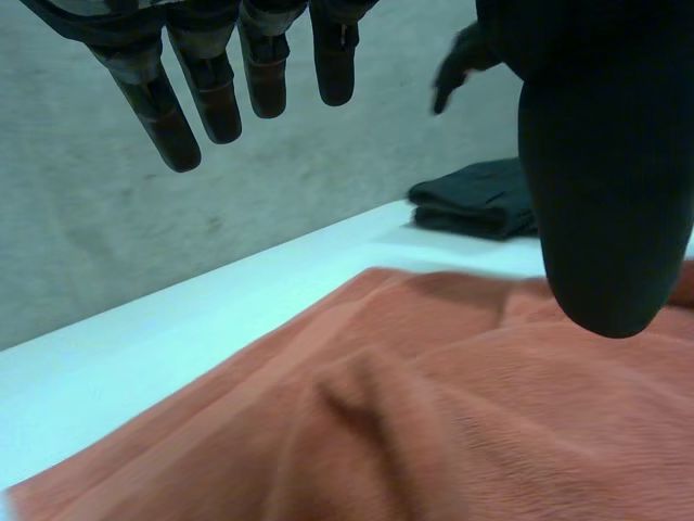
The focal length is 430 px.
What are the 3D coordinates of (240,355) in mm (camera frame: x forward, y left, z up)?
(383, 97, -82)

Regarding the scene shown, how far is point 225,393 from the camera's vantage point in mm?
325

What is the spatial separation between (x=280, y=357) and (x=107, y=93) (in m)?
0.46

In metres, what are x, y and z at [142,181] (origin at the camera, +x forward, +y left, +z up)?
(0.617, 0.299, 0.120)

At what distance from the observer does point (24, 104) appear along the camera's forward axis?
51.8 cm

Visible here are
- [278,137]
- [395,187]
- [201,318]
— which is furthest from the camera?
[395,187]

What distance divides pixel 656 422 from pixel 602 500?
0.209 feet

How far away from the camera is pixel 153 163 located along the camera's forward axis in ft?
2.04

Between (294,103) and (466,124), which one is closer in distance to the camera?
(294,103)

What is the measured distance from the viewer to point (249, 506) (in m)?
0.22

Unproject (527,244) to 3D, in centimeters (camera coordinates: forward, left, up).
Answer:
(52.2, -22.1, 2.4)

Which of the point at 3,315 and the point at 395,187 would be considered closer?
the point at 3,315

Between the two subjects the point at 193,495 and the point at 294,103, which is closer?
the point at 193,495

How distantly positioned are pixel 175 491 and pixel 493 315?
276 mm

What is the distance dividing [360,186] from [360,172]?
1.14 inches

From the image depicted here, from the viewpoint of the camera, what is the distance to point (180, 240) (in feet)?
2.18

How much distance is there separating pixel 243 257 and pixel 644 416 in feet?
2.04

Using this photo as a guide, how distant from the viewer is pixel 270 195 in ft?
2.49

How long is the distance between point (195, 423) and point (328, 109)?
666 millimetres

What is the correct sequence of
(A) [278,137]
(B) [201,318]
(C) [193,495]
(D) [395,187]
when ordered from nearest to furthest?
(C) [193,495] < (B) [201,318] < (A) [278,137] < (D) [395,187]

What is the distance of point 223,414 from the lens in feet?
0.98

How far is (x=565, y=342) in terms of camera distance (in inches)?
11.74

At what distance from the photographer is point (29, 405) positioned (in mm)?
384
